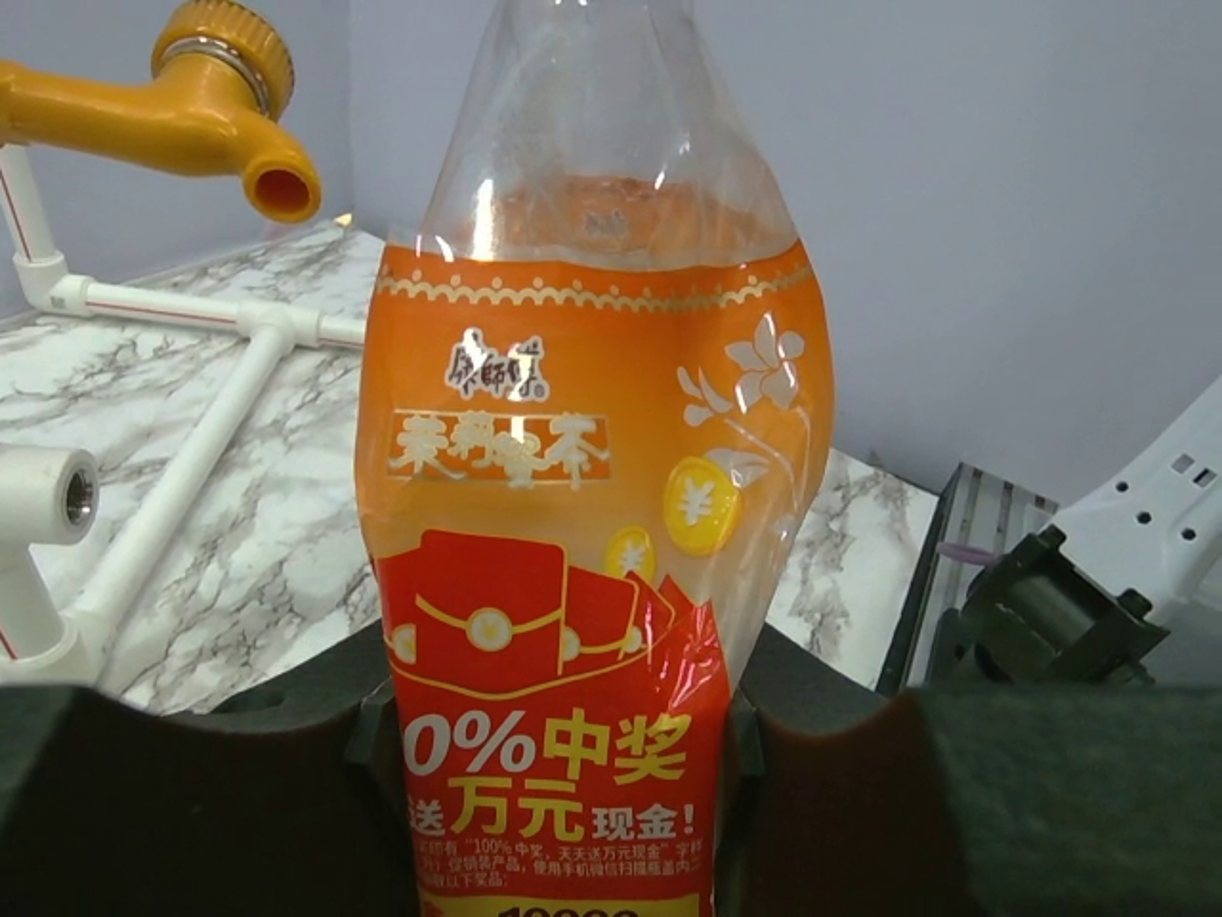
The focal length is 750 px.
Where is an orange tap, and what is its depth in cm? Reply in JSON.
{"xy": [214, 100], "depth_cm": 21.1}
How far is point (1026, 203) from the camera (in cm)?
57.3
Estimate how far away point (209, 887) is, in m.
0.050
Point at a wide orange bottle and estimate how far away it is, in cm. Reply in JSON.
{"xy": [596, 434], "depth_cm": 7.4}
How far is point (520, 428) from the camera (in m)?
0.072
